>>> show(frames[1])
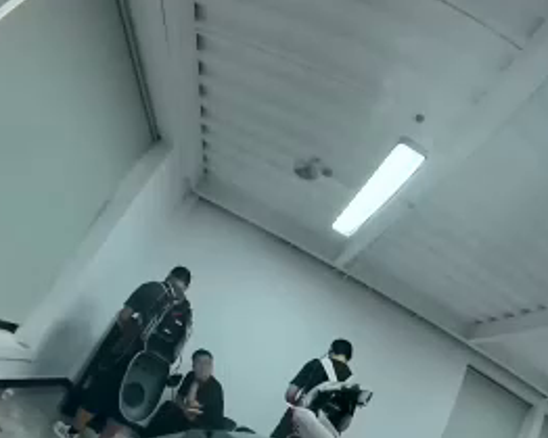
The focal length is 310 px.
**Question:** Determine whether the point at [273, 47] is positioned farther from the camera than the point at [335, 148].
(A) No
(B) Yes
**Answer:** (A) No

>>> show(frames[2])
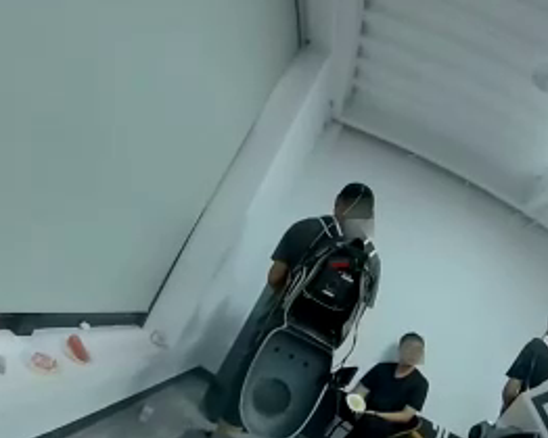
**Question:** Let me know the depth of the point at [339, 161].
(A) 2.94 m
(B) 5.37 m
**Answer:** (A) 2.94 m

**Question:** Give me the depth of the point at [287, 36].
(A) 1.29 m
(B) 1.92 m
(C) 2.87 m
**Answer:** (B) 1.92 m

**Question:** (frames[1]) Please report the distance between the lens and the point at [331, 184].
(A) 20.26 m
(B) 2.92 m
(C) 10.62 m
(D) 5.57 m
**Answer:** (B) 2.92 m

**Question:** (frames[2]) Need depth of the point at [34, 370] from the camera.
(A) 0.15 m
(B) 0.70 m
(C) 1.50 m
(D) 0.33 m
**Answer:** (B) 0.70 m

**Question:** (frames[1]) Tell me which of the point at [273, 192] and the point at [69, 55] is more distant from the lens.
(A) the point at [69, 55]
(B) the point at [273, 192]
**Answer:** (B) the point at [273, 192]

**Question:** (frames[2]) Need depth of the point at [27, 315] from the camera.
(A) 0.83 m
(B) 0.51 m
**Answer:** (A) 0.83 m

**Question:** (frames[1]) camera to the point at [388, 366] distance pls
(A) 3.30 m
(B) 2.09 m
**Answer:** (A) 3.30 m

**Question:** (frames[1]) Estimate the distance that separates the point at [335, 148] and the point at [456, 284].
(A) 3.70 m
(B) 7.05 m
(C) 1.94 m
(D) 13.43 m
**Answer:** (C) 1.94 m

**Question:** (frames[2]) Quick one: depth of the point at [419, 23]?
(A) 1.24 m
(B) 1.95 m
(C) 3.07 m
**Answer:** (B) 1.95 m

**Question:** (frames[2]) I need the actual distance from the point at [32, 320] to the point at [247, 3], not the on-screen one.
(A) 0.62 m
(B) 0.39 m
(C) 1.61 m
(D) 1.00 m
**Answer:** (C) 1.61 m

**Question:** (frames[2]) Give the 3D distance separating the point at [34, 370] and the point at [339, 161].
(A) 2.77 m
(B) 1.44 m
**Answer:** (A) 2.77 m

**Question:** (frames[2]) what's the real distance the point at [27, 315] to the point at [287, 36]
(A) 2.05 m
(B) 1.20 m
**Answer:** (A) 2.05 m

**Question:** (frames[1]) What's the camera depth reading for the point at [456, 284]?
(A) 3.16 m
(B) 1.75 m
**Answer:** (A) 3.16 m

